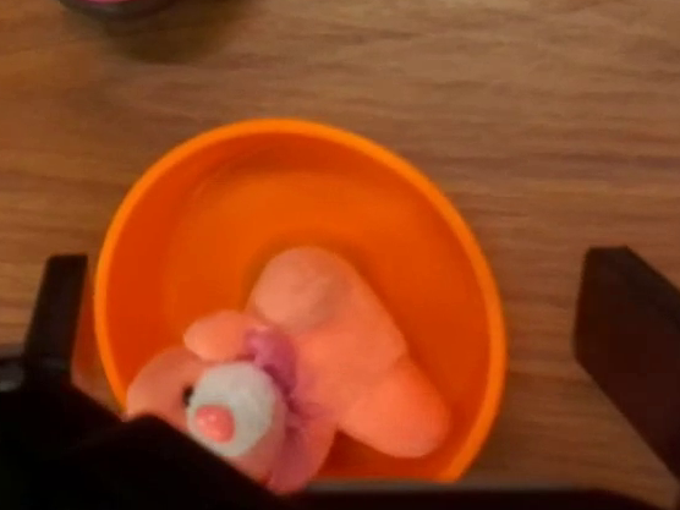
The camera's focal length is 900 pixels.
In camera coordinates, the pink plush toy seen at 344,358 has a depth of 19.3 cm.
In camera coordinates, the surface at 679,209 has a depth of 20.9 cm.
In camera coordinates, the surface at 151,121 has a depth of 22.7 cm.
In camera coordinates, the surface at 314,369 has a depth of 18.9 cm.
In camera coordinates, the surface at 643,283 has a depth of 15.4 cm.
In camera coordinates, the surface at 511,163 has a depth of 21.3 cm.
The surface at 548,208 appears at a camera distance of 21.3 cm.
The z-distance from the camera to the surface at 428,104 is 21.5 cm.
